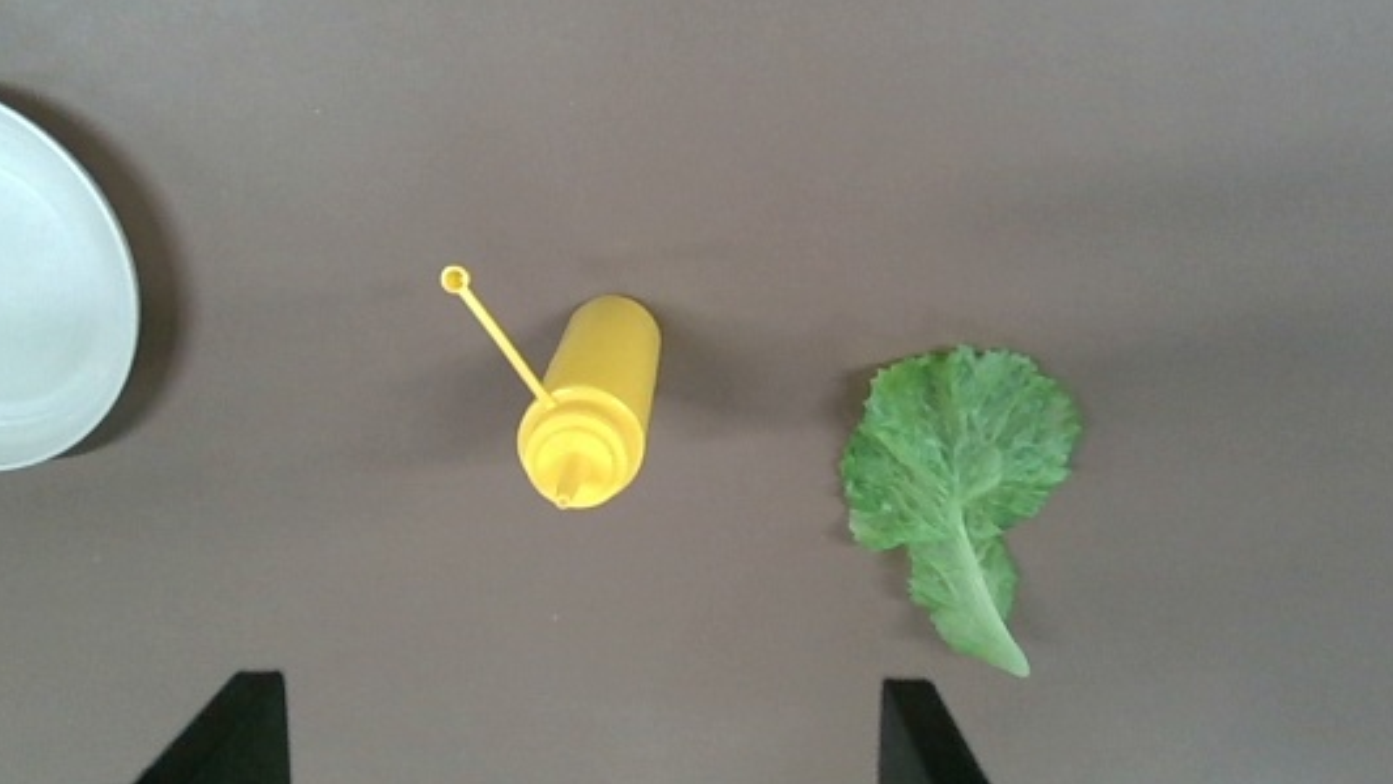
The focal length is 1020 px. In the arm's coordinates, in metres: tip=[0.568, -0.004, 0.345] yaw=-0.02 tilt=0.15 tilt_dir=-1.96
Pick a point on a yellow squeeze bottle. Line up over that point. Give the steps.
Yellow squeeze bottle: pixel (591, 395)
Spot straight below the gripper: (668, 278)
Gap right in the picture ≈ -0.024 m
Gap up in the picture ≈ -0.016 m
Picture right, in the arm's axes = (cos(yaw), sin(yaw)) = (cos(-0.02), sin(-0.02)) = (1.000, -0.020)
Picture up, in the arm's axes = (-sin(yaw), cos(yaw)) = (0.020, 1.000)
Move = gap right × picture right + gap up × picture up = -0.024 × (1.000, -0.020) + (-0.016) × (0.020, 1.000) = (-0.024, -0.016) m
Target = tip + move = (0.568, -0.004) + (-0.024, -0.016) = (0.544, -0.020) m
Length of the move = √((-0.024)² + (-0.016)²) = 0.029 m
Lined up before the move (within 0.02 m)? 0.029 ≥ 0.02, so no
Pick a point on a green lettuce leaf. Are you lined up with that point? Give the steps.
Green lettuce leaf: pixel (955, 474)
Spot straight below the gripper: (668, 278)
Gap right in the picture ≈ 0.141 m
Gap up in the picture ≈ -0.094 m
Picture right, in the arm's axes = (cos(yaw), sin(yaw)) = (cos(-0.02), sin(-0.02)) = (1.000, -0.020)
Picture up, in the arm's axes = (-sin(yaw), cos(yaw)) = (0.020, 1.000)
Move = gap right × picture right + gap up × picture up = 0.141 × (1.000, -0.020) + (-0.094) × (0.020, 1.000) = (0.139, -0.097) m
Target = tip + move = (0.568, -0.004) + (0.139, -0.097) = (0.707, -0.101) m
Length of the move = √(0.139² + (-0.097)²) = 0.169 m
Lined up (within 0.02 m)? 0.169 ≥ 0.02, so no
